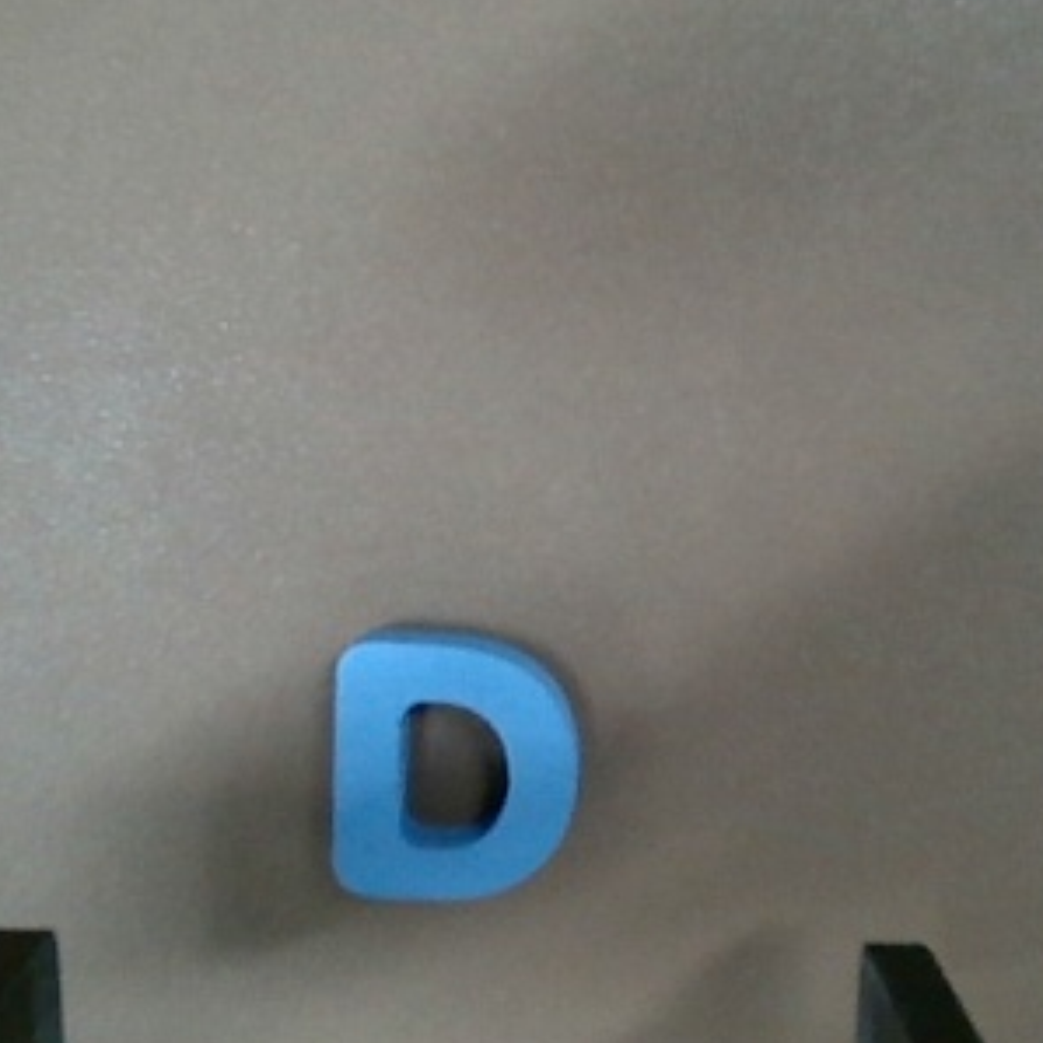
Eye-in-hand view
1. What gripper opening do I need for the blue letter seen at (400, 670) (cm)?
2.8 cm
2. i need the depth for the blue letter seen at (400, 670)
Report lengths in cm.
15.8 cm
